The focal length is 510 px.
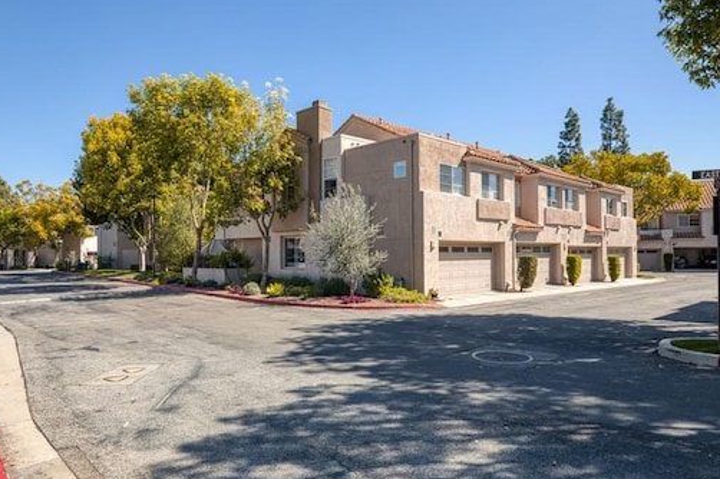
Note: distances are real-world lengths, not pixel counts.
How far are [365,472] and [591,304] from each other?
62.0ft

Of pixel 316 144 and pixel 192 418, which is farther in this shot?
pixel 316 144

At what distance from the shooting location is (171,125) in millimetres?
25233

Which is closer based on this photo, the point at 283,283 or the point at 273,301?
the point at 273,301

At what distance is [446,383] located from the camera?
26.4 feet

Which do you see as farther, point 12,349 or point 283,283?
point 283,283

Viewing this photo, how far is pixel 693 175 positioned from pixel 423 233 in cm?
1200

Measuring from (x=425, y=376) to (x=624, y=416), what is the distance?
2970 mm

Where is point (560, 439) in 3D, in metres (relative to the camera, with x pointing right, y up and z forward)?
(2.19, -2.20, 5.70)

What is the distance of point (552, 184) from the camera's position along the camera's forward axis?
1242 inches

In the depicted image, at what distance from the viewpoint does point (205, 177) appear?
2693 cm

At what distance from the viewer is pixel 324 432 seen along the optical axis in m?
5.86

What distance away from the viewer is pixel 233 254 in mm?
29775

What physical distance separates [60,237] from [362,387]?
6346 cm

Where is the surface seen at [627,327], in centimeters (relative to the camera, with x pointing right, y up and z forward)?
(743, -246, 1465)

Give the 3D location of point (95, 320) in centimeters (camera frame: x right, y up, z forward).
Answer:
(-834, -255, 1553)

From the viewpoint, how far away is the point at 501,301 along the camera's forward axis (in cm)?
2202

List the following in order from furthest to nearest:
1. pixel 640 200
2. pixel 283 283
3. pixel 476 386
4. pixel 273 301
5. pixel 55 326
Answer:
pixel 640 200 > pixel 283 283 > pixel 273 301 > pixel 55 326 > pixel 476 386

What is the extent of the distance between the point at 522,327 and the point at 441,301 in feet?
23.0

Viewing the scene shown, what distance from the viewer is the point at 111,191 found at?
35.4 m

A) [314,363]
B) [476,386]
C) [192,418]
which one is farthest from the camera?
[314,363]

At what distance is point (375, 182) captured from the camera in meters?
24.2

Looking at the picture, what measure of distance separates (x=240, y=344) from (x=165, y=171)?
18398 millimetres
